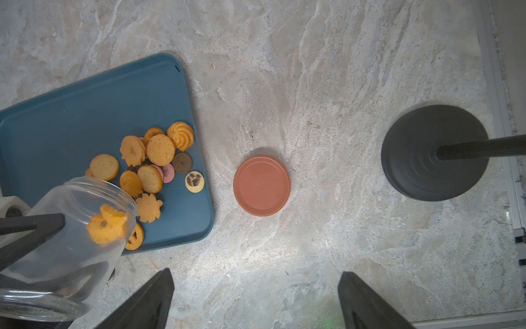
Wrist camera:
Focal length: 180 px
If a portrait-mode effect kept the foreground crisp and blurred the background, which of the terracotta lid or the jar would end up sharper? The jar.
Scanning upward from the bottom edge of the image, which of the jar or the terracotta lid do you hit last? The terracotta lid.
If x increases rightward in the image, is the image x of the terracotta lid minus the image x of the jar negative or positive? Positive.
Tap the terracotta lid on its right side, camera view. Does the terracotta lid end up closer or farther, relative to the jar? Closer.
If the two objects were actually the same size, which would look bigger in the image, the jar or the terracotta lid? The jar.
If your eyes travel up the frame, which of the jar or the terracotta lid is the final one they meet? The terracotta lid.
